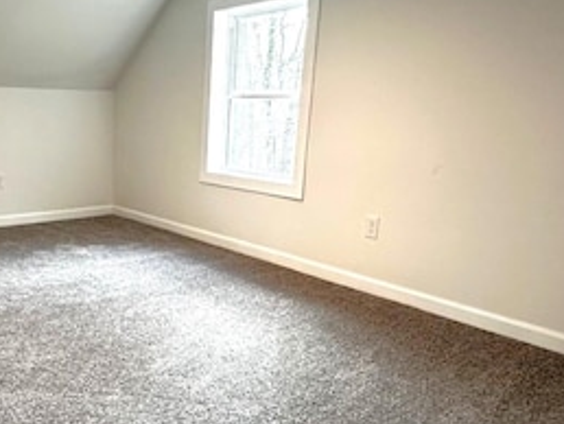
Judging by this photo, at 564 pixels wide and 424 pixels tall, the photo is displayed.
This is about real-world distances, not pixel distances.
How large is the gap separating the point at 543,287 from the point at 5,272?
299 centimetres

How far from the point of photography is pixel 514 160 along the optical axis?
3.09 metres

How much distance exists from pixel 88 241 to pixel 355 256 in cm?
206

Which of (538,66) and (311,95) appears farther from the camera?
(311,95)

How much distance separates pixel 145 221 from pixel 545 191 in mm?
3287

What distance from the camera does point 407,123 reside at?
3455 millimetres

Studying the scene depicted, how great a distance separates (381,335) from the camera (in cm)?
302

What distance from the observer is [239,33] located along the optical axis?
4492 mm

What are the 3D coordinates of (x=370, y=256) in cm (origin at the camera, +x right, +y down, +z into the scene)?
(48, 27, 367)

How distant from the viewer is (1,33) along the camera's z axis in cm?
415

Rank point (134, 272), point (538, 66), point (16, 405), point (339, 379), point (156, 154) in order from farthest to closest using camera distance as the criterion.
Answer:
1. point (156, 154)
2. point (134, 272)
3. point (538, 66)
4. point (339, 379)
5. point (16, 405)

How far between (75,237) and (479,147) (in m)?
3.00

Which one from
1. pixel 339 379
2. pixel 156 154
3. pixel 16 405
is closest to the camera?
pixel 16 405

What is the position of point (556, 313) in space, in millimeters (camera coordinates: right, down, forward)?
(1206, 477, 3013)

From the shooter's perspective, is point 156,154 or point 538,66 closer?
point 538,66

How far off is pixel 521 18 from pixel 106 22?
3.00 metres

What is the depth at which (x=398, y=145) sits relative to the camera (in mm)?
3502

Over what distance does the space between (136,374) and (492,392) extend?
1.41 metres

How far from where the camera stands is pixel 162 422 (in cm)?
198

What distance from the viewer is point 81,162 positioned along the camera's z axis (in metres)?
5.26

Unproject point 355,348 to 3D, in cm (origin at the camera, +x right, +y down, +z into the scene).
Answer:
(30, 63, 282)

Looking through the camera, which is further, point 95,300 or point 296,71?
point 296,71

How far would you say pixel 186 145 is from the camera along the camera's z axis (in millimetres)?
4753
